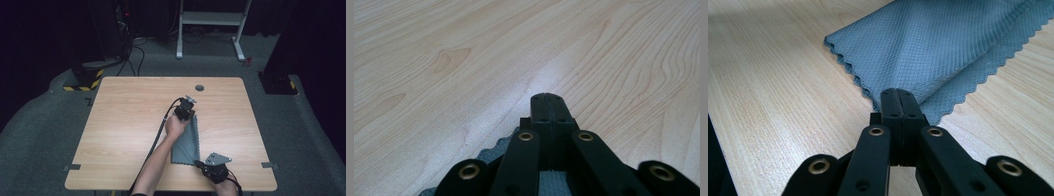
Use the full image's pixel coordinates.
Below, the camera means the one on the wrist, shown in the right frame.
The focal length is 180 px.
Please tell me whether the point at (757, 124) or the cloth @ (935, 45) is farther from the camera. the cloth @ (935, 45)
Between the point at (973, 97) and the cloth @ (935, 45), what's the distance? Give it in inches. ~2.3 inches
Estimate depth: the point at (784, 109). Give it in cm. ~12.7 centimeters
